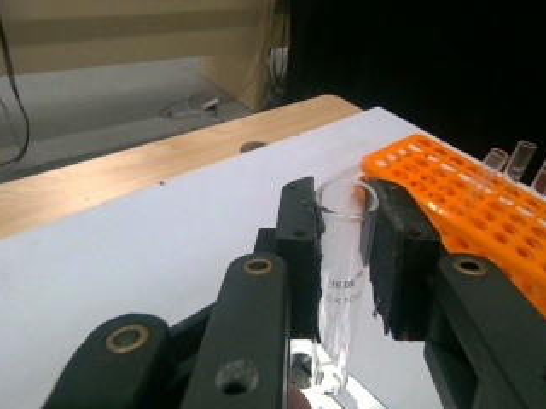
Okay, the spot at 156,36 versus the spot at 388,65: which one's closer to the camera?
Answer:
The spot at 388,65.
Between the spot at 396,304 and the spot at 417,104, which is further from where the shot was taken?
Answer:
The spot at 417,104.
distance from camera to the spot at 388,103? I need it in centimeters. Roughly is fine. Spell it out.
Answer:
One hundred twenty-eight centimetres.
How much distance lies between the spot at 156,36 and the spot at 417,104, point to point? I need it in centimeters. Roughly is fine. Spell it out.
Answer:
One hundred three centimetres.
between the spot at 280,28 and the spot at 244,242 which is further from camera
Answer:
The spot at 280,28.
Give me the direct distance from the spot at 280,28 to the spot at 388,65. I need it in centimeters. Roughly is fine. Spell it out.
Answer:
Sixty-seven centimetres.
